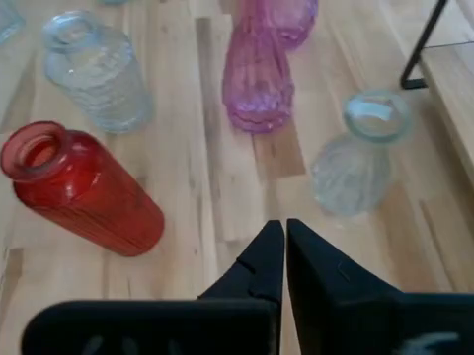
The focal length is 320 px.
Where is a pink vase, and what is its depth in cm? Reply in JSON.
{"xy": [259, 88], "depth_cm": 27.7}
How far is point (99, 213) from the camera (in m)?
0.191
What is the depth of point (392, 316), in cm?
3.7
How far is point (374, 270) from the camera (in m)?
0.251
